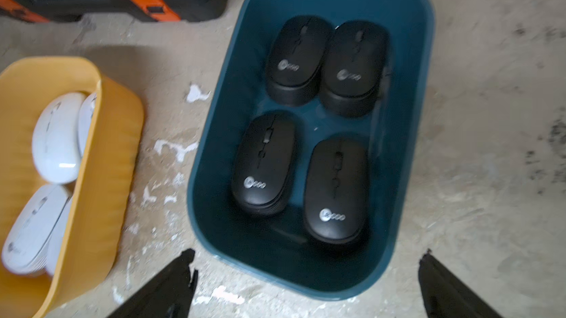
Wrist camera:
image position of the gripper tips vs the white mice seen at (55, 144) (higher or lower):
Lower
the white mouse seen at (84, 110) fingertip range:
32.9 cm
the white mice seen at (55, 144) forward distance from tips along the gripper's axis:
17.6 cm
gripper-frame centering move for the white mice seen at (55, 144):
29.5 cm left / 3.9 cm down
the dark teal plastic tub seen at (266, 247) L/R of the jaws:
Left
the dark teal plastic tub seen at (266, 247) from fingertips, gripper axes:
3.2 cm left / 8.4 cm down / 7.9 cm forward
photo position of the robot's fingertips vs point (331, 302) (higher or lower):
Higher
